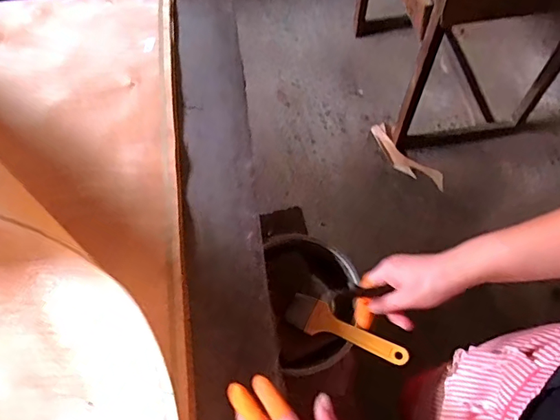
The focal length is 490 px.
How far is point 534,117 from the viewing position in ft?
5.034

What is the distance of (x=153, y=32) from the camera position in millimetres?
781

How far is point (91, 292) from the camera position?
55.0cm

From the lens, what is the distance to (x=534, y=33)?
1.736m

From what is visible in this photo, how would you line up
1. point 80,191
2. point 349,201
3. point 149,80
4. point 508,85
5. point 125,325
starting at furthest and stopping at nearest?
1. point 508,85
2. point 349,201
3. point 149,80
4. point 80,191
5. point 125,325

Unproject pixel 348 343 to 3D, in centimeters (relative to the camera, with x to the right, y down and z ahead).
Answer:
(8.8, 17.2, 62.8)

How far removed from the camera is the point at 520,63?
1.730m

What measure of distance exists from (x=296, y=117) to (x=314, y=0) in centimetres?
57.4

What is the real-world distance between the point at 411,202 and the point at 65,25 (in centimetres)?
112.4

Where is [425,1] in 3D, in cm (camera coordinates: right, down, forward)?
(33.6, -48.1, 112.9)

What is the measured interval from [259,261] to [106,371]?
21.5cm

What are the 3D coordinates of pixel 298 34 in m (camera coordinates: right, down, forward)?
(0.070, -0.651, 1.809)

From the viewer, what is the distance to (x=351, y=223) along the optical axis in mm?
1548

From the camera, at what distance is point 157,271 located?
0.582 meters

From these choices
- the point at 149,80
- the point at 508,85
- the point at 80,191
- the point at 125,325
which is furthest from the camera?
the point at 508,85

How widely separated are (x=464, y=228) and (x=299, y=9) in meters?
1.015

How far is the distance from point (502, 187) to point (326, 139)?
1.898 ft

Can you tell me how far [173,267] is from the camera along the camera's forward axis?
0.588m

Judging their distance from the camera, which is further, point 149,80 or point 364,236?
point 364,236

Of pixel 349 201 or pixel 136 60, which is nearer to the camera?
pixel 136 60

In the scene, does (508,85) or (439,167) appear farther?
(508,85)

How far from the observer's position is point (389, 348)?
60.9cm

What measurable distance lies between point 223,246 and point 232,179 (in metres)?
0.100
